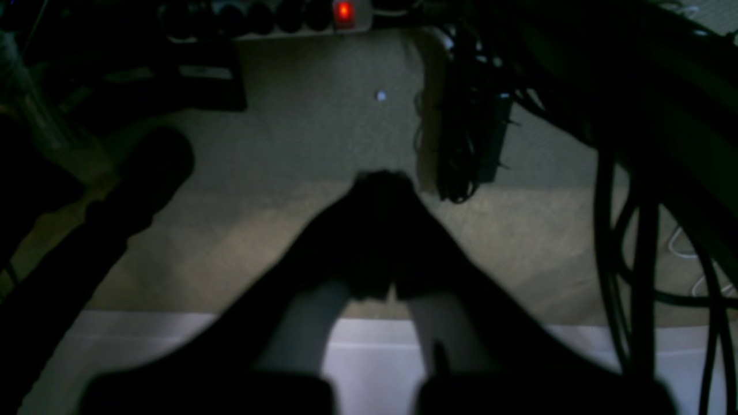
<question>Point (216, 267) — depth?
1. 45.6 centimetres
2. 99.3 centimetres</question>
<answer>1</answer>
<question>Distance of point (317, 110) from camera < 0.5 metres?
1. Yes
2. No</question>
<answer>1</answer>
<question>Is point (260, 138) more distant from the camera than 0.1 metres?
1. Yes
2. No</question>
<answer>1</answer>
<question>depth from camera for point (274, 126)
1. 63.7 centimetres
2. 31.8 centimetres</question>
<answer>2</answer>
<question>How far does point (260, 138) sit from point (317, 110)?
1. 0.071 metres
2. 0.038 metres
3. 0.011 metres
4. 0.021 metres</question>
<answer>1</answer>
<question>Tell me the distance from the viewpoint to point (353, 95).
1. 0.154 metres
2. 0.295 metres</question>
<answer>2</answer>
